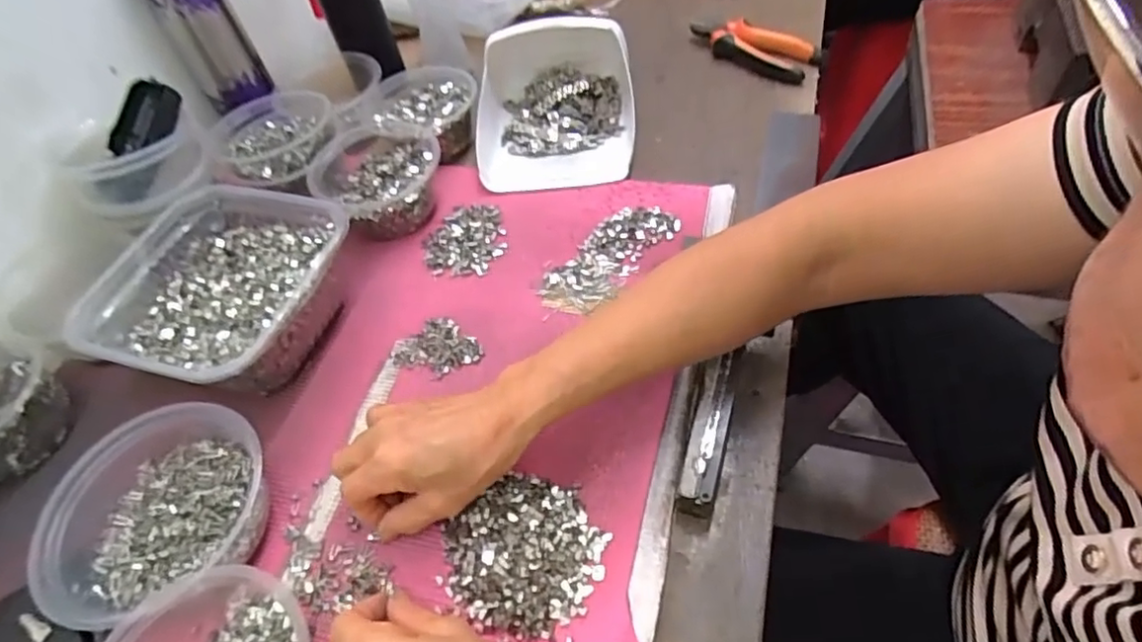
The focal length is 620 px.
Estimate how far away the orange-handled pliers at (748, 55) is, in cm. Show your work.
Opposite edges: (689, 25), (820, 67)
True size across the line of sight ~ 15.1 cm
Apparent size = sqrt((820 - 689)**2 + (67 - 25)**2) = 138 px
Distance = focal length * true size / apparent size = 620 * 15.1 / 138 = 67.8 cm
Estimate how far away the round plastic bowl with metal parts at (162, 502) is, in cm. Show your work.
Opposite edges: (27, 572), (262, 453)
True size across the line of sight ~ 16.9 cm
Apparent size = sqrt((262 - 27)**2 + (572 - 453)**2) = 263 px
Distance = focal length * true size / apparent size = 620 * 16.9 / 263 = 39.8 cm
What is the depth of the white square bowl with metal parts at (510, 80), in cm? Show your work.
Opposite edges: (554, 16), (554, 189)
True size across the line of sight ~ 16.9 cm
Apparent size = 189 - 16 = 173 px
Distance = focal length * true size / apparent size = 620 * 16.9 / 173 = 60.6 cm
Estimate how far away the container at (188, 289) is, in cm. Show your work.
Opposite edges: (73, 306), (341, 306)
True size across the line of sight ~ 21.8 cm
Apparent size = 341 - 73 = 268 px
Distance = focal length * true size / apparent size = 620 * 21.8 / 268 = 50.4 cm
